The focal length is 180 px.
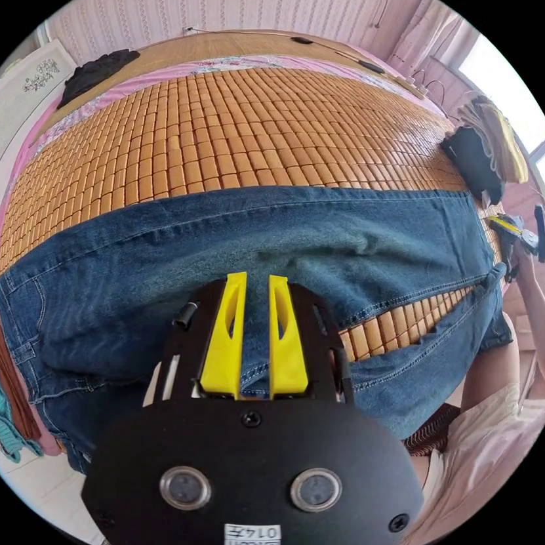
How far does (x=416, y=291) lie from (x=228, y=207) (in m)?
0.215

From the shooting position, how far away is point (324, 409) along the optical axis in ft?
0.157

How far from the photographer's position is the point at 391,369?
0.150 meters

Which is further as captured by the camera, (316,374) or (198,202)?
(198,202)

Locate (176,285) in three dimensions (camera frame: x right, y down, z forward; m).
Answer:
(-0.073, 0.010, 0.128)

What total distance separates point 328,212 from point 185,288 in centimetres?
14.6

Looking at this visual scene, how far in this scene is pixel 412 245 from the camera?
18.1cm

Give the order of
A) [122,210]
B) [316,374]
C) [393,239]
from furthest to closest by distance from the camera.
[393,239], [122,210], [316,374]

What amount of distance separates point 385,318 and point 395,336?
0.078 feet

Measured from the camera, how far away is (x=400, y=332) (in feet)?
0.520

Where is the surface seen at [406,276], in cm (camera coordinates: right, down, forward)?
(15.0, 0.4, 17.5)

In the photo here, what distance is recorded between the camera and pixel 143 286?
0.406 ft

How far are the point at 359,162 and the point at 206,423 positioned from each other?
276 millimetres

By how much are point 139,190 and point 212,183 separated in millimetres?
78

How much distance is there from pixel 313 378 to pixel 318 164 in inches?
8.07

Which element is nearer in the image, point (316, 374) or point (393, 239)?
point (316, 374)

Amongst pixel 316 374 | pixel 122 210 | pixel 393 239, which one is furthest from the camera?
pixel 393 239

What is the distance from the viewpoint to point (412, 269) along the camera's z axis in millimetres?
180

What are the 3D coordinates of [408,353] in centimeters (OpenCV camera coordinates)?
(14.7, 8.5, 15.5)

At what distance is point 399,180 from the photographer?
0.686ft

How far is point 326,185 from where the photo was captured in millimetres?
178

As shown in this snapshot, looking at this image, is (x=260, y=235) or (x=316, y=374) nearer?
(x=316, y=374)

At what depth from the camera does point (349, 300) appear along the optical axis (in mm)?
154
